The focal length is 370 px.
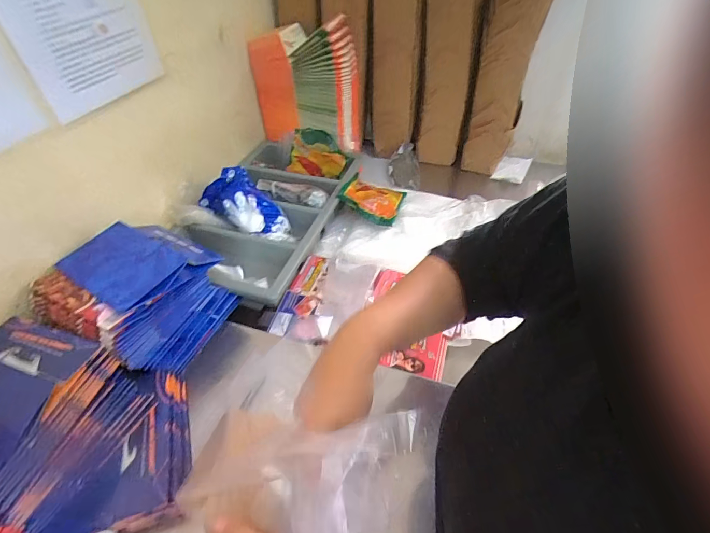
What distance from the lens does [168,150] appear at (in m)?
0.887

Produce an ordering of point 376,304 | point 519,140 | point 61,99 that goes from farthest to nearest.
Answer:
point 519,140 → point 61,99 → point 376,304

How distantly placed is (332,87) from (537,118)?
0.529m

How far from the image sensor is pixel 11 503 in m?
0.373

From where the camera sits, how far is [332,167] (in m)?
0.868

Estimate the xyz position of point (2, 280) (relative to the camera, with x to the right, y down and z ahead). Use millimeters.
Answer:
(-473, 19, 496)

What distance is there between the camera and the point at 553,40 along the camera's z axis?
783 millimetres

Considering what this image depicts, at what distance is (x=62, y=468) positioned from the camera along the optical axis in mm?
407

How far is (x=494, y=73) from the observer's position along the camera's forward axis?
785 millimetres

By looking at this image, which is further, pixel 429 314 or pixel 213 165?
pixel 213 165

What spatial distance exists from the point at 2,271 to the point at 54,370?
192 millimetres

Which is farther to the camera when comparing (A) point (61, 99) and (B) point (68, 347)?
(A) point (61, 99)

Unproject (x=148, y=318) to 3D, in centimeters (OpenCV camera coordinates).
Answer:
(-27.3, 6.9, 48.8)

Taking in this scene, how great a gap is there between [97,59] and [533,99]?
0.875 m

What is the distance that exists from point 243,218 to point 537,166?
0.802 meters

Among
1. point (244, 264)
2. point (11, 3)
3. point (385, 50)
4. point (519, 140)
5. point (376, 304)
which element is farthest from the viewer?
point (519, 140)

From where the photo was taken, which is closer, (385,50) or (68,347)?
(68,347)

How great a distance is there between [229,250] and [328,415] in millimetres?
505

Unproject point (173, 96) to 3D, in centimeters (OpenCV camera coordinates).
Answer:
(-37.3, -35.0, 75.7)

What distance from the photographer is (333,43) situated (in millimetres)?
747

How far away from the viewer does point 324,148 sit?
0.860 meters

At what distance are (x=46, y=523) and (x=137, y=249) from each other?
33.1 centimetres

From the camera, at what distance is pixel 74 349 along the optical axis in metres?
0.432
